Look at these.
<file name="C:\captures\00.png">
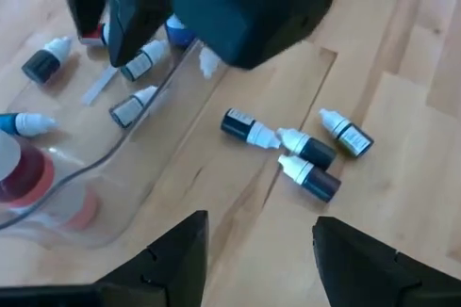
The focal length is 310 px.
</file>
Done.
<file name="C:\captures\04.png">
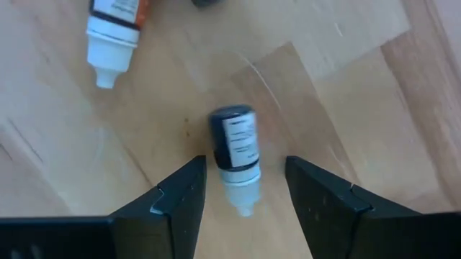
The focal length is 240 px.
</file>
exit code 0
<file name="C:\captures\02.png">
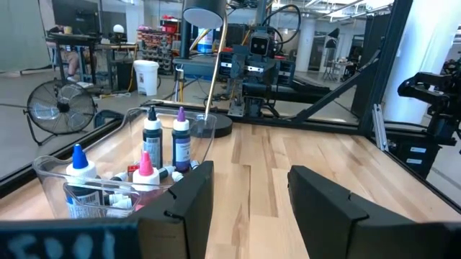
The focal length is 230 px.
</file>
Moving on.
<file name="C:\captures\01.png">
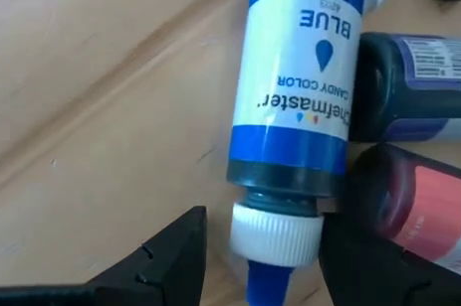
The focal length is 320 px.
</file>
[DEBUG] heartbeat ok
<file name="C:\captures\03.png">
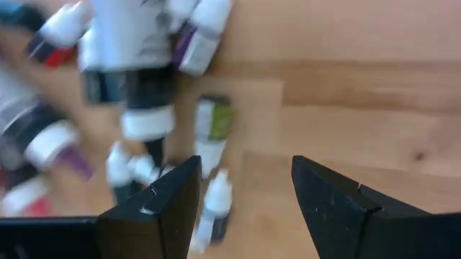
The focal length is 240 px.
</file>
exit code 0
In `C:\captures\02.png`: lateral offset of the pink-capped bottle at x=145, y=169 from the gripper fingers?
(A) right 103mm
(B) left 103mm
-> B
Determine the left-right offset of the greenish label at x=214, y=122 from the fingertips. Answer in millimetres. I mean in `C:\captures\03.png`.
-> left 19mm
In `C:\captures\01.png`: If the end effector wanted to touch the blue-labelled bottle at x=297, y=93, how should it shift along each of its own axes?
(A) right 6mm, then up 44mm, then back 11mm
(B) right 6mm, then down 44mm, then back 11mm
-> A
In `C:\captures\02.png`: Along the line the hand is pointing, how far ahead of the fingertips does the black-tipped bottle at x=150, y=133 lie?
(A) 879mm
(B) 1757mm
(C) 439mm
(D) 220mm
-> D
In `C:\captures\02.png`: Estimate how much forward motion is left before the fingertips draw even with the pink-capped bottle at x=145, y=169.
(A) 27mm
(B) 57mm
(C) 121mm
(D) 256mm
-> C
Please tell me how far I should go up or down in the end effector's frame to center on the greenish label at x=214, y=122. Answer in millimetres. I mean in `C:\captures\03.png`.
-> up 13mm
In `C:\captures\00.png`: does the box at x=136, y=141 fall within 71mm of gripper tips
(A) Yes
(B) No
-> B
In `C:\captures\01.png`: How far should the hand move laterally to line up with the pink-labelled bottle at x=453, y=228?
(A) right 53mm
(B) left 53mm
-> A
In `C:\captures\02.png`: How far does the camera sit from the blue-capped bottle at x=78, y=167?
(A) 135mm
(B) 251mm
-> B
